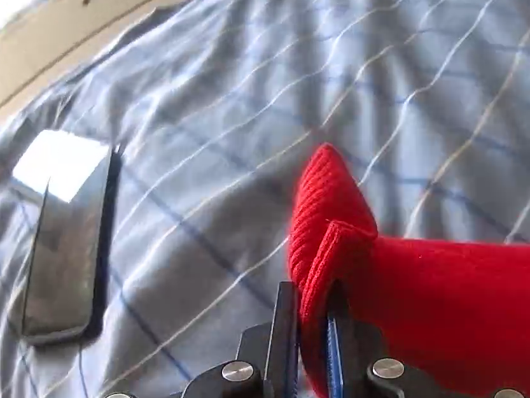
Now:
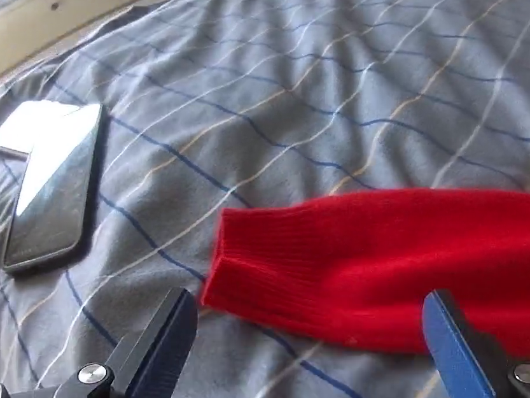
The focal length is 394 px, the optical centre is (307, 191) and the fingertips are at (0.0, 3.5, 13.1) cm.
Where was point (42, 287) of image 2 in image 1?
[59, 365]
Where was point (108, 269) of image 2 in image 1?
[112, 367]
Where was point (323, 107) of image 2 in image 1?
[357, 153]
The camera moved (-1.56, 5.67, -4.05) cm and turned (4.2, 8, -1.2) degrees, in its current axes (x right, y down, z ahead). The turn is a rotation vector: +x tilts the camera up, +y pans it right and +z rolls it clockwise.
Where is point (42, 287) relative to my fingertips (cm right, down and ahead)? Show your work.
Same point in image 1: (59, 365)
Lens distortion: too large to triangulate
Depth ≈ 19.5 cm
Right of the camera ≈ -16.1 cm
Down from the camera ≈ 5.8 cm
From the fingertips = (right, down, depth) - fingertips = (-16.1, 5.8, 19.5) - (0.0, 3.5, 13.1) = (-16.1, 2.3, 6.4) cm
Between the fingers? no
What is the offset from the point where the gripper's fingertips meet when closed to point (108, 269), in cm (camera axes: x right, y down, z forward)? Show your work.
Same point in image 1: (112, 367)
Lens distortion: too large to triangulate
Depth ≈ 18.7 cm
Right of the camera ≈ -10.6 cm
Down from the camera ≈ 4.1 cm
From the fingertips = (right, down, depth) - fingertips = (-10.6, 4.1, 18.7) - (0.0, 3.5, 13.1) = (-10.6, 0.6, 5.6) cm
Between the fingers? no
